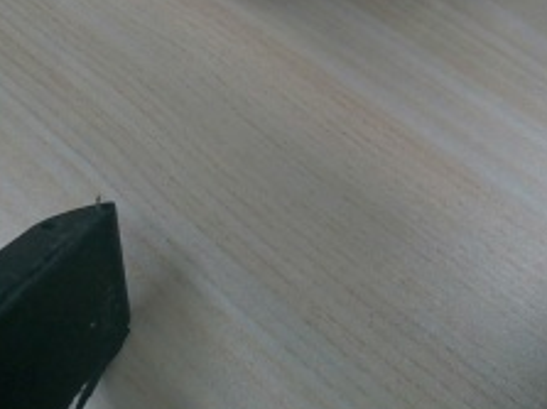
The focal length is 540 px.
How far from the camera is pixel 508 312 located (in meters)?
0.094

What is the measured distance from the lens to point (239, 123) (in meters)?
0.118

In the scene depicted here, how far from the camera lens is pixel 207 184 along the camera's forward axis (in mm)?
113

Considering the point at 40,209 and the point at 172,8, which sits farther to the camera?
the point at 172,8

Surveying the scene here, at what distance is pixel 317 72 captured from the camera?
0.122 meters

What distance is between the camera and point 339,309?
99 millimetres

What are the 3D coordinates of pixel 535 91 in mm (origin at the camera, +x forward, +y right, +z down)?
(113, 59, -25)

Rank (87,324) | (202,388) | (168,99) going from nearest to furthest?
(87,324) < (202,388) < (168,99)

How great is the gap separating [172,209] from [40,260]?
45mm

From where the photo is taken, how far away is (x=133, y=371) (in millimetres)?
99

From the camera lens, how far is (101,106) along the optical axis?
124 mm

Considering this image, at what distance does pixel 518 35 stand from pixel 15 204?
11.8cm

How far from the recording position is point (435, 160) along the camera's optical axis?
0.358 feet

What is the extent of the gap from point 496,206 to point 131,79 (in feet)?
0.282

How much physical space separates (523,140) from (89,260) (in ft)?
0.287

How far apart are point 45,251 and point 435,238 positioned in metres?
0.068

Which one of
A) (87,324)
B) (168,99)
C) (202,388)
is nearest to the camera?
(87,324)

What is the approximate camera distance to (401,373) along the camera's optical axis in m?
0.093

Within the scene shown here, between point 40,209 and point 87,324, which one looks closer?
point 87,324

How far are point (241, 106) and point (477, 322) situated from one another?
67 mm

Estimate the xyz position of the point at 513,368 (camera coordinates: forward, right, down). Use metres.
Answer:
(0.090, 0.042, 0.029)

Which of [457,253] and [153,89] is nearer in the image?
[457,253]

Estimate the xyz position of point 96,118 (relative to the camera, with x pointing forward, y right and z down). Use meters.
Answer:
(0.122, -0.039, -0.019)
